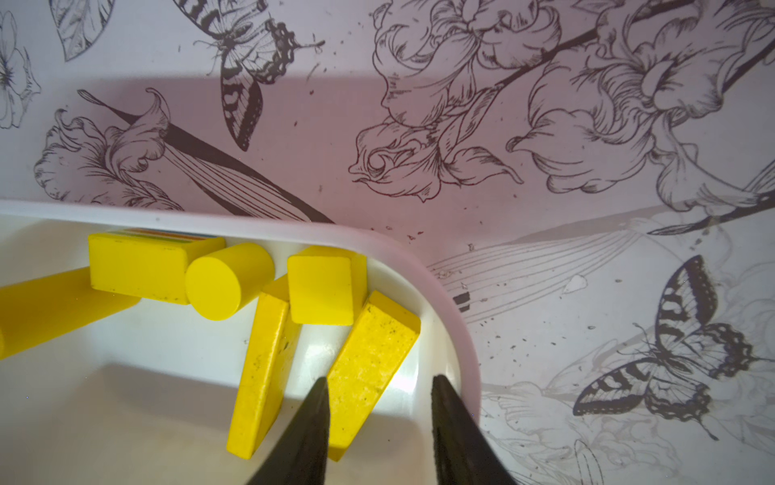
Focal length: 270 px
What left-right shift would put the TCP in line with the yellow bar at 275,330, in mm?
Close to 51 millimeters left.
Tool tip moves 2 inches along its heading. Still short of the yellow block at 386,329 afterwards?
nope
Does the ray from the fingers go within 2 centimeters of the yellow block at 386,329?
yep
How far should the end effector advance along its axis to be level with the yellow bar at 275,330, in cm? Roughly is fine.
4 centimeters or so.
